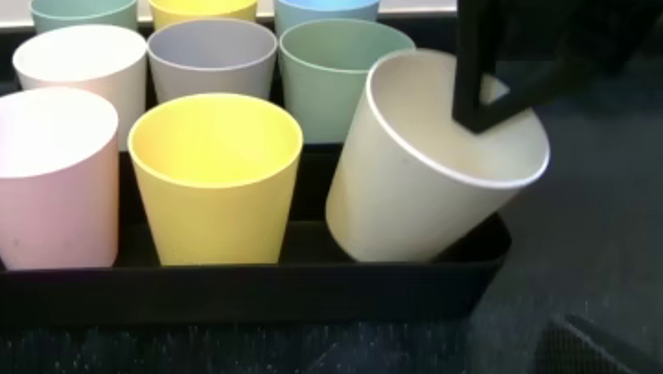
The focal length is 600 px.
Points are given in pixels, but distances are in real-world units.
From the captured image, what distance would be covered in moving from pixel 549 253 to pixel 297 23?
20.1 cm

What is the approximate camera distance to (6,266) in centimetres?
26.5

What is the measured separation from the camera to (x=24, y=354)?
0.259 m

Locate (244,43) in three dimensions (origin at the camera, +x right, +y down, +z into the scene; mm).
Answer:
(-53, -87, 356)

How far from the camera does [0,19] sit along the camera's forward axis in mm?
445

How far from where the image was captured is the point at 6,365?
0.826 feet

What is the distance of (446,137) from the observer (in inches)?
11.28

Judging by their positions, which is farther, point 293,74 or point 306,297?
point 293,74

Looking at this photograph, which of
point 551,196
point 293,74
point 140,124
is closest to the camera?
point 140,124

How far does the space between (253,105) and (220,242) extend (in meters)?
0.065

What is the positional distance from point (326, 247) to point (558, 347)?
245 millimetres

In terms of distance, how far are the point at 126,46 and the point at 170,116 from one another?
3.92 inches

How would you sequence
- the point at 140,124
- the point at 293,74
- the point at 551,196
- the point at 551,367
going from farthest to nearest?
the point at 551,196 > the point at 293,74 > the point at 140,124 > the point at 551,367

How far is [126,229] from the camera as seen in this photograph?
0.327 meters

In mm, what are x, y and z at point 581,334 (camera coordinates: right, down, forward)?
(33, 20, 88)

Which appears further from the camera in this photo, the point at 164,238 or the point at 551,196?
the point at 551,196

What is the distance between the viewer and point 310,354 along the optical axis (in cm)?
28.0

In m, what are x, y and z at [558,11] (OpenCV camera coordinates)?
(0.071, -0.056, 0.205)

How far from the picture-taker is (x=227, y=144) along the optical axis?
284mm

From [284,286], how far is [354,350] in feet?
0.148

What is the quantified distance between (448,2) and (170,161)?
1.032 feet

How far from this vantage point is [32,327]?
10.55 inches
